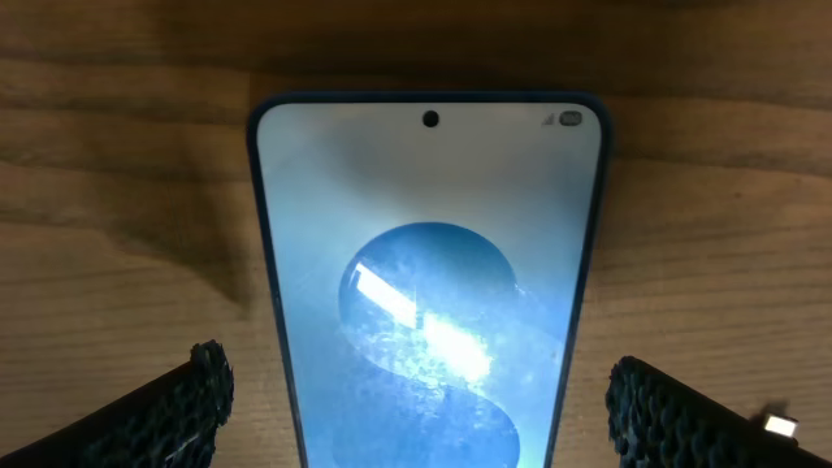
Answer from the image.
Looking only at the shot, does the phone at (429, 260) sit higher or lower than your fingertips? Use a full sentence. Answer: In the shot, the phone at (429, 260) appears higher than the fingertips.
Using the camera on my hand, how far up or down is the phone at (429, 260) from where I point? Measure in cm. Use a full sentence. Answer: In the gripper's own frame, the phone at (429, 260)'s up/down displacement from the approach line is 2.4 centimetres up.
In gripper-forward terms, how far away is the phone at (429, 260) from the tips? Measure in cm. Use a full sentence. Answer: The axial distance from the jaws to the phone at (429, 260) is 1.4 centimetres.
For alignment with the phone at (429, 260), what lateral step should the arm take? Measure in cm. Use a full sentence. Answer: The left/right gap between the gripper fingers and the phone at (429, 260) measures 0.3 centimetres right.
